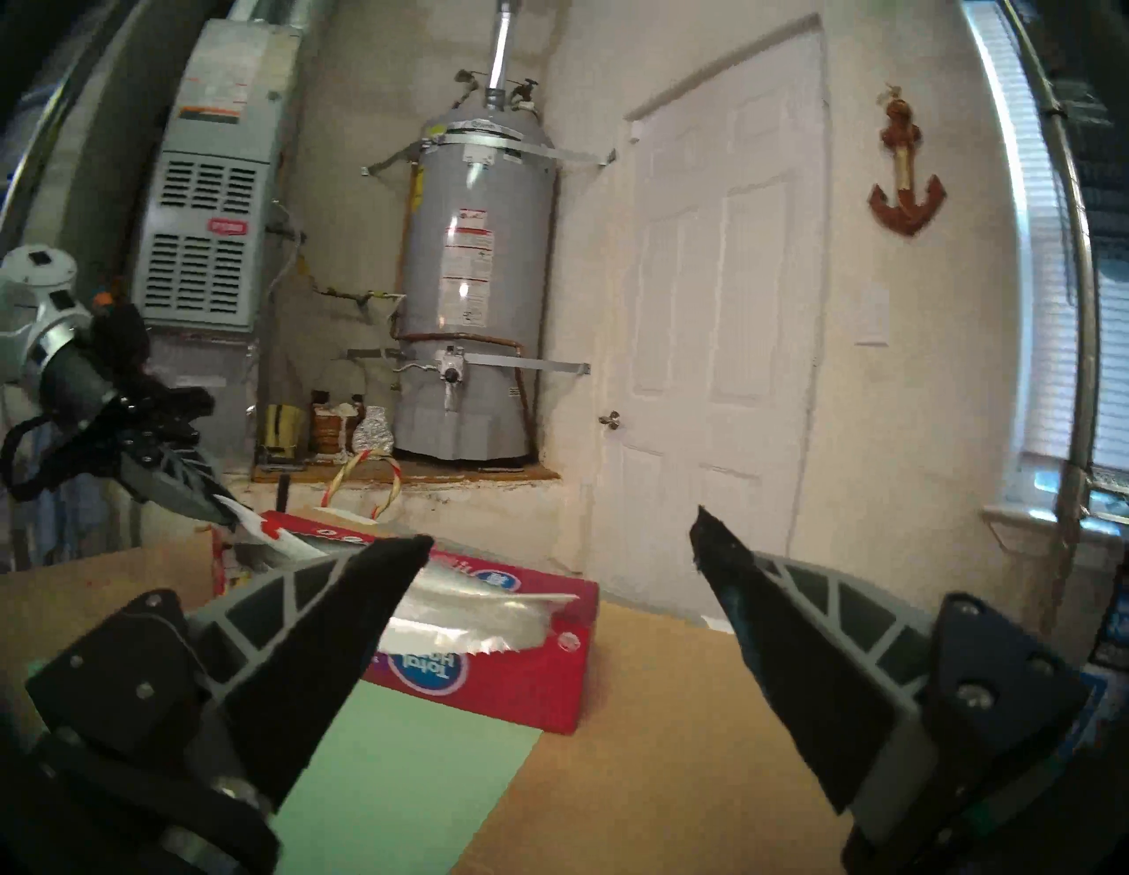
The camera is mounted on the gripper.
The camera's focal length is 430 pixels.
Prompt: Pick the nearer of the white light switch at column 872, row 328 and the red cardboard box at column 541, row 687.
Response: the red cardboard box

